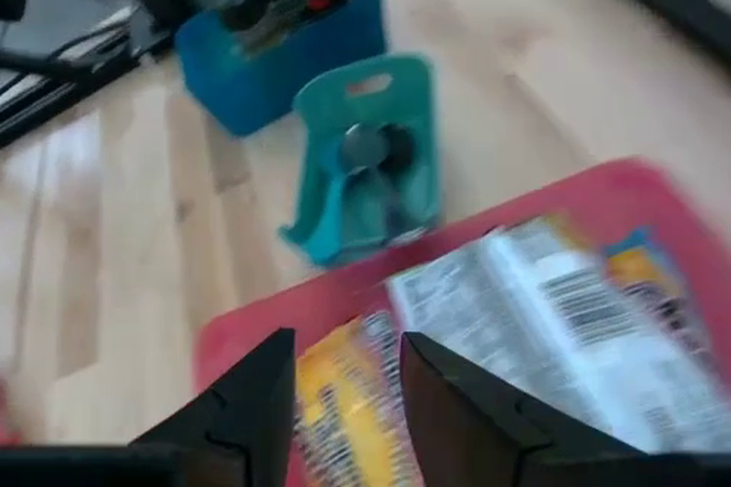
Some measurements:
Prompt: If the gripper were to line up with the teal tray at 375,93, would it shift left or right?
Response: right

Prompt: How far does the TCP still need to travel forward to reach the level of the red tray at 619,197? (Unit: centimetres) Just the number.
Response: 13.3

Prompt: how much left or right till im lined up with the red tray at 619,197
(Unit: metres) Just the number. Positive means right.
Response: 0.141

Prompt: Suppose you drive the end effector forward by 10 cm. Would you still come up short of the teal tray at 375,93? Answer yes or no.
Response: Yes.

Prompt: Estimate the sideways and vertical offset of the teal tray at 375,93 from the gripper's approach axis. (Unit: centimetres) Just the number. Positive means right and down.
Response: 4.3, -5.2

